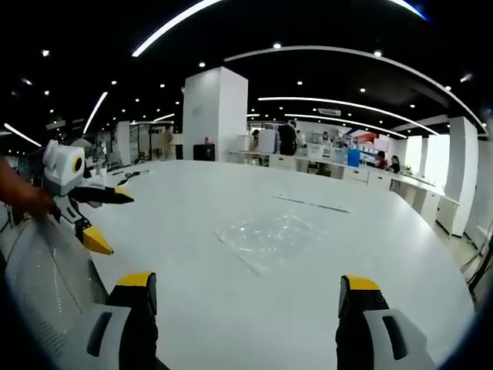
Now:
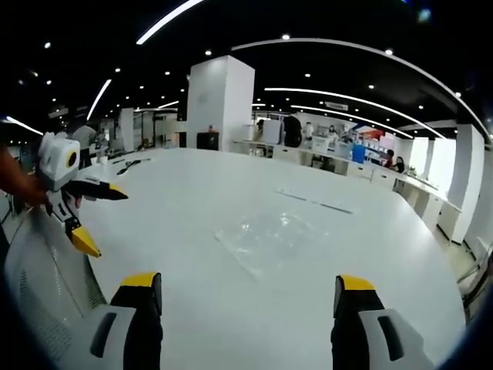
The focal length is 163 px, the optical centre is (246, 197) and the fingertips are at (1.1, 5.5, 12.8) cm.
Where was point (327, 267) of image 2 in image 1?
[330, 264]
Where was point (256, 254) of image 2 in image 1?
[258, 253]
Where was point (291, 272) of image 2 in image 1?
[294, 269]
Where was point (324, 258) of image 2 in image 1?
[326, 256]
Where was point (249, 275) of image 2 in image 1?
[253, 273]
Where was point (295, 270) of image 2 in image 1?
[298, 267]
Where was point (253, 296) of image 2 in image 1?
[258, 292]
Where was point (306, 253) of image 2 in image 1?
[307, 251]
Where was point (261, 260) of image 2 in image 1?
[264, 259]
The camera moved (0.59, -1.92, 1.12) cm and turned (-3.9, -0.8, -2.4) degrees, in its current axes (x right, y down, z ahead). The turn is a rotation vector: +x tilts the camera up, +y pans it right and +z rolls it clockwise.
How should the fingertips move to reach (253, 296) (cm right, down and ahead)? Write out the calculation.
Same point in image 1: (258, 292)
Lens distortion: too large to triangulate
Depth: about 20.6 cm
Right of the camera: about 0.9 cm
Down from the camera: about 14.4 cm
From the fingertips = (right, down, depth) - fingertips = (0.9, 14.4, 20.6) - (1.1, 5.5, 12.8) = (-0.2, 8.9, 7.8) cm
Is that point where the fingertips would close? no
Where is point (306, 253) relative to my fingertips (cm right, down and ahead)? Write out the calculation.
Same point in image 1: (307, 251)
Lens distortion: too large to triangulate
Depth: about 29.6 cm
Right of the camera: about 11.8 cm
Down from the camera: about 11.3 cm
From the fingertips = (right, down, depth) - fingertips = (11.8, 11.3, 29.6) - (1.1, 5.5, 12.8) = (10.7, 5.8, 16.8) cm
Is that point where the fingertips would close? no
